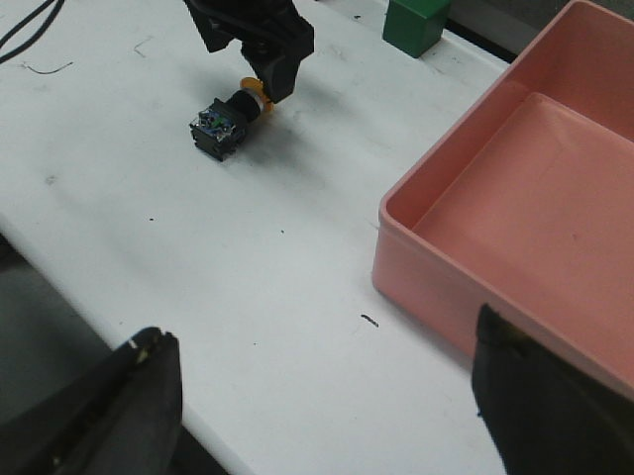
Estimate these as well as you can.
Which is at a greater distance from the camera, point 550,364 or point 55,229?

Point 55,229.

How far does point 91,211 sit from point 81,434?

35.9 cm.

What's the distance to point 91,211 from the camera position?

39.9 cm.

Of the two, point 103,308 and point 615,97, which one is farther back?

Point 615,97.

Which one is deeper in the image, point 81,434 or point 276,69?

Point 276,69.

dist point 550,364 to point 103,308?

33.4 cm.

